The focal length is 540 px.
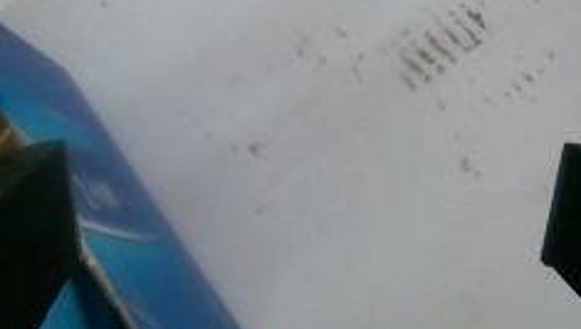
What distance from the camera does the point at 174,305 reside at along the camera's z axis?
10.40 inches

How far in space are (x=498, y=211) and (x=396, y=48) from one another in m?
0.130

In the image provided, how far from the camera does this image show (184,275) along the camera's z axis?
0.316 m

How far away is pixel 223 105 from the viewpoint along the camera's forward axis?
1.231 ft

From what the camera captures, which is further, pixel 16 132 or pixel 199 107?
pixel 199 107

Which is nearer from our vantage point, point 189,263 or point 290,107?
point 189,263

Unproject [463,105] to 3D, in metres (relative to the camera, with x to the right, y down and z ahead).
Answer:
(0.118, -0.041, 0.375)

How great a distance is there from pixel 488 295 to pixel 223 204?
18.5 centimetres

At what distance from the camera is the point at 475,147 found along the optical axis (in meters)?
0.372

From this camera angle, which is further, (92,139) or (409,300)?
(409,300)

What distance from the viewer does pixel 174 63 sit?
14.90 inches

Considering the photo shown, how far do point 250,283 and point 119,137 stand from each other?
13.7 cm

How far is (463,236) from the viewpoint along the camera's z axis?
0.367 meters

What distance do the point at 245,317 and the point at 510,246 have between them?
7.17 inches

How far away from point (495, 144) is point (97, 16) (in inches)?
11.66

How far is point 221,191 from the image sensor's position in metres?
0.370

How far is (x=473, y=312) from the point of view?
0.363 m

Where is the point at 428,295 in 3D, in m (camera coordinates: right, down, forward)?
(0.091, 0.086, 0.363)

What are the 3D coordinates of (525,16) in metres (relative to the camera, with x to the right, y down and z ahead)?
(0.163, -0.104, 0.380)

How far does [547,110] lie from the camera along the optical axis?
1.228 feet

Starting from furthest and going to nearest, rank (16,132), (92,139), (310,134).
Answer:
1. (310,134)
2. (92,139)
3. (16,132)

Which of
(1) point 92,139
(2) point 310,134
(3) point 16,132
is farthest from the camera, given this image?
(2) point 310,134

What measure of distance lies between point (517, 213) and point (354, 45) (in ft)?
0.518
